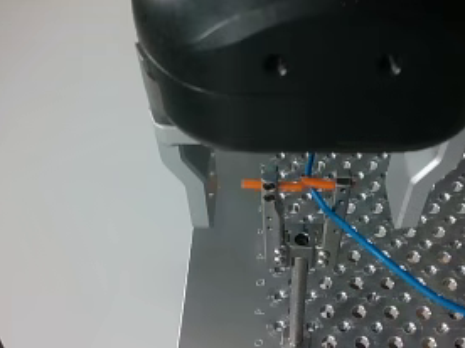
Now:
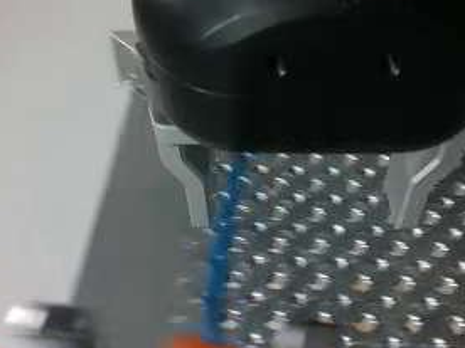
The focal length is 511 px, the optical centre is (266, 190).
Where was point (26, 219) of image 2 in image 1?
[154, 173]
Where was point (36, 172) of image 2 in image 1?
[155, 143]
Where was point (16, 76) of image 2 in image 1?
[129, 77]
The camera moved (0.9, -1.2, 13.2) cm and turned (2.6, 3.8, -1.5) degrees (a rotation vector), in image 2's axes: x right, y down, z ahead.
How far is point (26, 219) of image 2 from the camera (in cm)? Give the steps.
Match in image 1: (154, 173)
Lens distortion: small
Without the rotation = (154, 173) rotated by (-2.6, -3.8, 1.5) degrees = (118, 193)
Parallax in x = 118 - 26 = 92 px
Pixels from centre = 118 - 266 = -148 px
Depth = (focal length * move right - pixels from centre * move ahead) / parallax = (511 * 0.9 - (-148) * 13.2) / 92 = (459.9 - (-1953.6)) / 92 = 2413.5 / 92 = 26.2 cm
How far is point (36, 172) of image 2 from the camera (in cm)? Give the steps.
Match in image 1: (155, 143)
Lens distortion: small
Without the rotation = (155, 143) rotated by (-2.6, -3.8, 1.5) degrees = (120, 162)
Parallax in x = 120 - 36 = 84 px
Pixels from centre = 120 - 266 = -146 px
Depth = (focal length * move right - pixels from centre * move ahead) / parallax = (511 * 0.9 - (-146) * 13.2) / 84 = (459.9 - (-1927.2)) / 84 = 2387.1 / 84 = 28.4 cm
